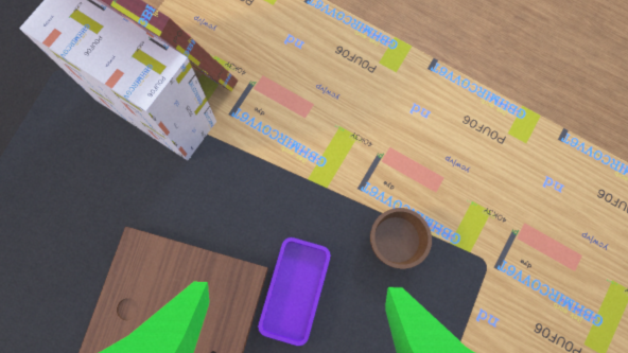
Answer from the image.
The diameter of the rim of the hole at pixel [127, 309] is 2.0 cm.
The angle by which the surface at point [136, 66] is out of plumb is 90°.
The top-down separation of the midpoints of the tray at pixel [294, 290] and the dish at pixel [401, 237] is 11.4 cm.
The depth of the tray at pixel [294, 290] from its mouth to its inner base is 1.1 cm.
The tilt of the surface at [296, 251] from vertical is 90°.
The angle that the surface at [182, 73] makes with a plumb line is 1°.
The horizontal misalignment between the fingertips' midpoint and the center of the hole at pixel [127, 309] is 15.7 cm.
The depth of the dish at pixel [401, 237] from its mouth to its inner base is 1.8 cm.
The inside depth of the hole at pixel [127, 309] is 0.3 cm.
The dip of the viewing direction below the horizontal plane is 75°.
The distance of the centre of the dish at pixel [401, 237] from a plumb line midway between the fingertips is 11.5 cm.
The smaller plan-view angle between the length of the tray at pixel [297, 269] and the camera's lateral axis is 75°.
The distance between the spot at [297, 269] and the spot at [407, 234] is 11.7 cm.
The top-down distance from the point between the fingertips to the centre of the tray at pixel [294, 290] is 0.5 cm.
